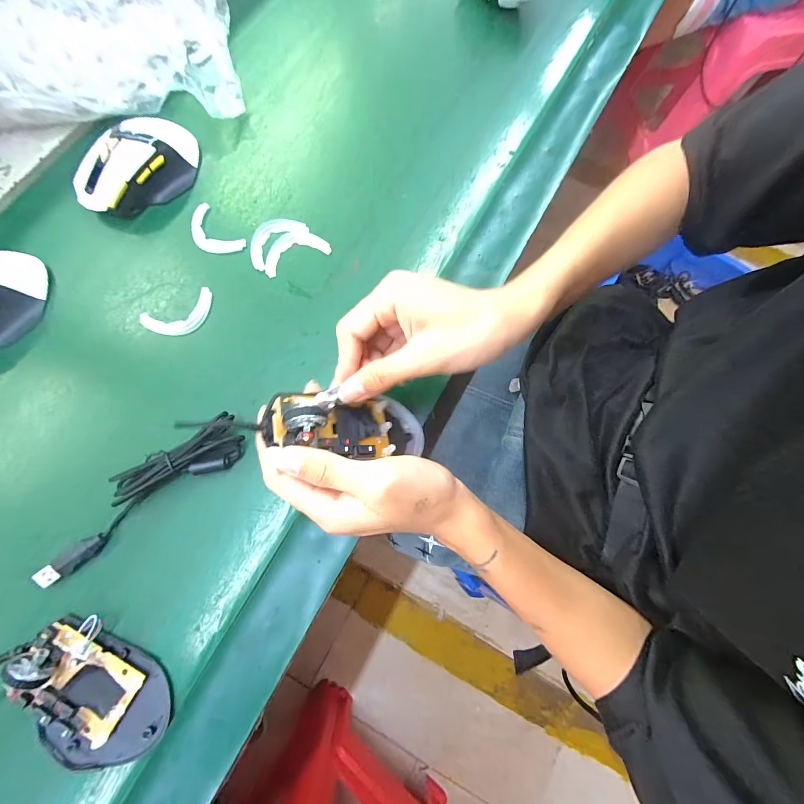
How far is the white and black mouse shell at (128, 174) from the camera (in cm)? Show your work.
Endpoints: (76, 170), (199, 169)
Actual size ≈ 11.7 cm
Size in the image = sqrt((199 - 76)^2 + (170 - 169)^2) = 123 px
Focal length ≈ 360 px
Depth = focal length * actual size / size in the image = 360 * 11.7 / 123 = 34.2 cm
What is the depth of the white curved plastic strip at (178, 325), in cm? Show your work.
Endpoints: (141, 326), (213, 295)
Actual size ≈ 6.9 cm
Size in the image = sqrt((213 - 141)^2 + (326 - 295)^2) = 78 px
Depth = focal length * actual size / size in the image = 360 * 6.9 / 78 = 31.8 cm
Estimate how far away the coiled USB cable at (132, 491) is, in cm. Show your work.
Endpoints: (31, 577), (251, 428)
Actual size ≈ 20.3 cm
Size in the image = sqrt((251 - 31)^2 + (577 - 428)^2) = 266 px
Depth = focal length * actual size / size in the image = 360 * 20.3 / 266 = 27.5 cm
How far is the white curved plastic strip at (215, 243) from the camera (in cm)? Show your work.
Endpoints: (195, 208), (241, 251)
Actual size ≈ 6.0 cm
Size in the image = sqrt((241 - 195)^2 + (251 - 208)^2) = 63 px
Depth = focal length * actual size / size in the image = 360 * 6.0 / 63 = 34.3 cm
